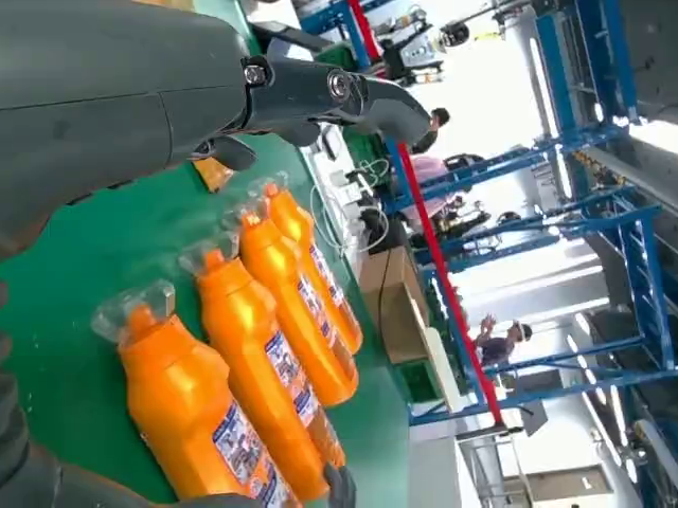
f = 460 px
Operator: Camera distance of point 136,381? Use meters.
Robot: 0.304 meters
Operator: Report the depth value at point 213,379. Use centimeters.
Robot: 32.1 centimeters
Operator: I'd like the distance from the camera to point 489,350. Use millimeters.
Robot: 3461 millimeters
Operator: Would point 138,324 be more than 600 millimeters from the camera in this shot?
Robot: No
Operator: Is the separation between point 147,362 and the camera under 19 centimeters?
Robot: No
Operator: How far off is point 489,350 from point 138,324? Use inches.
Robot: 136.5 inches
